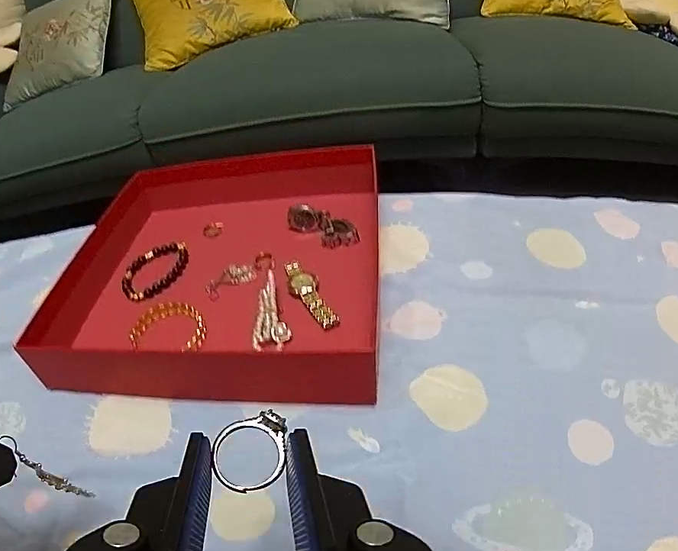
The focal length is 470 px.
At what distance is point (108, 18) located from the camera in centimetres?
115.3

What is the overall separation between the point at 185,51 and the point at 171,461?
1.140m

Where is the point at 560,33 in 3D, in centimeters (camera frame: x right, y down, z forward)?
(51.4, -53.7, 86.6)

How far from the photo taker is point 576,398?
248mm

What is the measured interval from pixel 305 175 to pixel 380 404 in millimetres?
245

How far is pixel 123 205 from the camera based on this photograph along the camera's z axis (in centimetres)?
41.0

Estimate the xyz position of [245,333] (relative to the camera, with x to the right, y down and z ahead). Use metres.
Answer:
(-0.064, 0.040, 0.317)

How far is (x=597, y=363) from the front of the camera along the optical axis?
0.265m

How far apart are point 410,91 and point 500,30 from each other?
0.316 m

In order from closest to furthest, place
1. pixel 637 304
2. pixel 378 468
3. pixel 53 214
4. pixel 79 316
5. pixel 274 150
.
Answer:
pixel 378 468 < pixel 637 304 < pixel 79 316 < pixel 274 150 < pixel 53 214

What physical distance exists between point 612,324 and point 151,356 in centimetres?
30.1

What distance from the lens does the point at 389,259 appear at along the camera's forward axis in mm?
361

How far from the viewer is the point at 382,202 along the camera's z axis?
42.4cm

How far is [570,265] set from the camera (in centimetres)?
33.4

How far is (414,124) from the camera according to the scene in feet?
2.867

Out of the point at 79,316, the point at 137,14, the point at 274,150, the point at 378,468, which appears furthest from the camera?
the point at 137,14

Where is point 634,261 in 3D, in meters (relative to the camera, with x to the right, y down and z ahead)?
(0.244, -0.018, 0.329)

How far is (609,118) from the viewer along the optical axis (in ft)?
2.614

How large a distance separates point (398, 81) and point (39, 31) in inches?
45.57

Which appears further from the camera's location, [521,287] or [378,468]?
[521,287]

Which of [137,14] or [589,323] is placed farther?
[137,14]

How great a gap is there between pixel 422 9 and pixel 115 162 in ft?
2.766

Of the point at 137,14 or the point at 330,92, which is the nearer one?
the point at 330,92
